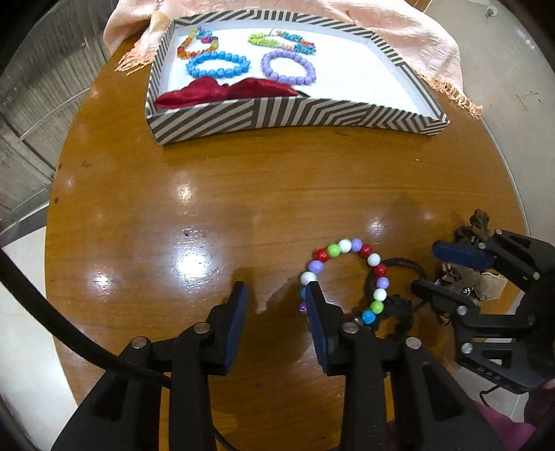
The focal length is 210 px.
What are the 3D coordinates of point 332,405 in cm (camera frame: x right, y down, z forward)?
(4.1, 13.0, 11.9)

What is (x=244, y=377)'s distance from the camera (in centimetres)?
11.7

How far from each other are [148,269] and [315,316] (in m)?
0.111

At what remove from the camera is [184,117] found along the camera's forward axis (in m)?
0.122

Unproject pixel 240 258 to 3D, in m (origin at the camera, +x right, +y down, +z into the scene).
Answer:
(-0.024, 0.017, 0.136)

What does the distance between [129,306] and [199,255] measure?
65 mm

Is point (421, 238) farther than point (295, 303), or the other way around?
point (421, 238)

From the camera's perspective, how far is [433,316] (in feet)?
0.490

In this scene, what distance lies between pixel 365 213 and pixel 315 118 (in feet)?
0.293

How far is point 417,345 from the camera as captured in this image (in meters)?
0.062

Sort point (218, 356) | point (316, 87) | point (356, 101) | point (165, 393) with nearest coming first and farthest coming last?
point (218, 356)
point (165, 393)
point (356, 101)
point (316, 87)

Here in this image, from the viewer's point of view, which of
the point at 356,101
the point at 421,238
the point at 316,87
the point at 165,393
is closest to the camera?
the point at 165,393

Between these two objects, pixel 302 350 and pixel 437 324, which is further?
pixel 437 324

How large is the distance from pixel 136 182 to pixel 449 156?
0.367m

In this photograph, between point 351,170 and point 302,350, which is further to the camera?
point 351,170

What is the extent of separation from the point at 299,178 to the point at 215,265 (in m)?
0.088

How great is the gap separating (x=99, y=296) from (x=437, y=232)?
0.992 feet

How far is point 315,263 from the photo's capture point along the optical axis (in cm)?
13.6

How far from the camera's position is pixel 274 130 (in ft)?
0.544

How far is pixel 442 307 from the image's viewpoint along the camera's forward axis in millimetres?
109

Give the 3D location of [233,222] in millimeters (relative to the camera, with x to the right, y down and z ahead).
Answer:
(-30, -7, 141)

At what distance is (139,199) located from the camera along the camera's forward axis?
0.134 meters

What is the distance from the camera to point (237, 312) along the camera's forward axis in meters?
0.092
